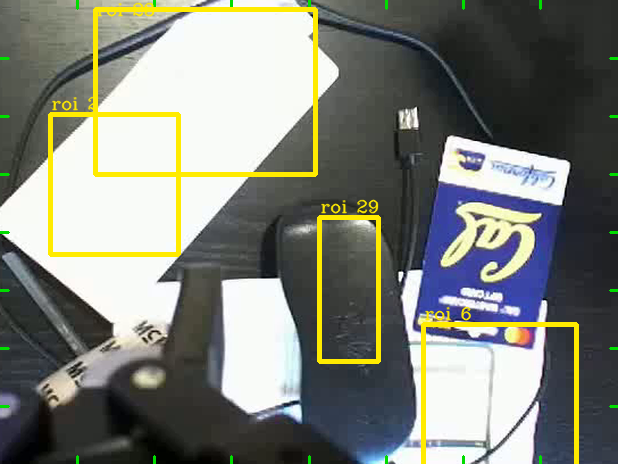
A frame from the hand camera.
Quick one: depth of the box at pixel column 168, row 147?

49.8 centimeters

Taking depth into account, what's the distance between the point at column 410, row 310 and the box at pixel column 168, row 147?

18.8 centimeters

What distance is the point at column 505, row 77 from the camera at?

55.9 centimeters

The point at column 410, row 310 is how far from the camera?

54.6 centimeters

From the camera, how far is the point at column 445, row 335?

55.3 centimeters

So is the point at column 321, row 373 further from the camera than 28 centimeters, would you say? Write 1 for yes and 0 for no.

1

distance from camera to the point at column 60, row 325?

49.0 centimeters

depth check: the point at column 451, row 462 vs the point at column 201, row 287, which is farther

the point at column 451, row 462

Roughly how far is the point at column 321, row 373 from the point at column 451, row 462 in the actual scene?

12.3 centimeters

